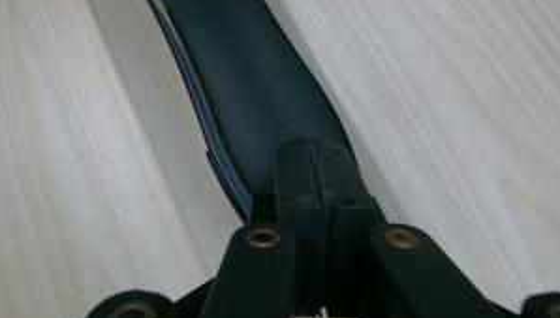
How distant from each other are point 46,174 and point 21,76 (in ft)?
0.173

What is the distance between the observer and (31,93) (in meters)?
0.195

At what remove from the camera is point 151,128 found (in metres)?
0.191

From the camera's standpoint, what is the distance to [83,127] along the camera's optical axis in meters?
0.191

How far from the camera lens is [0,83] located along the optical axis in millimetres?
197

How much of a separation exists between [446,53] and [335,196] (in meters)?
0.147

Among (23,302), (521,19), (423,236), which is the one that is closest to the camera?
(423,236)

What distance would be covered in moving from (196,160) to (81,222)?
0.058 metres

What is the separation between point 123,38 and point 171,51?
1.37 inches

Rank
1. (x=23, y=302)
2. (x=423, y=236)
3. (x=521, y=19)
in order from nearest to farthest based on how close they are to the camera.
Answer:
(x=423, y=236), (x=23, y=302), (x=521, y=19)

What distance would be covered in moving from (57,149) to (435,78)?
182mm

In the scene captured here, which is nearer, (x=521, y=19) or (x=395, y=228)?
(x=395, y=228)

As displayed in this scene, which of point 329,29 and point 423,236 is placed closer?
point 423,236

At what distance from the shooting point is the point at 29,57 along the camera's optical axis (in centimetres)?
20.0

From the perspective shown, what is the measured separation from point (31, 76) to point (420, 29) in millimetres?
193

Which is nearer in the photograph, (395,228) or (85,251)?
(395,228)

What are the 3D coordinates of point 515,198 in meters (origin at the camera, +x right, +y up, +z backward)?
(0.104, -0.017, -0.182)

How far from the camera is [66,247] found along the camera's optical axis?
180 millimetres

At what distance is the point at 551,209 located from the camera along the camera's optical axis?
18.1 centimetres

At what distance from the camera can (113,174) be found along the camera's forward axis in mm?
186

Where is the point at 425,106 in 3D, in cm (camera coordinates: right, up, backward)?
(6.8, 2.5, -19.2)

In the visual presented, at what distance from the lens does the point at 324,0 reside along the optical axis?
0.204 m

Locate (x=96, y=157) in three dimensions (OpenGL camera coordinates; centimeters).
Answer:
(-8.5, 0.1, -18.8)
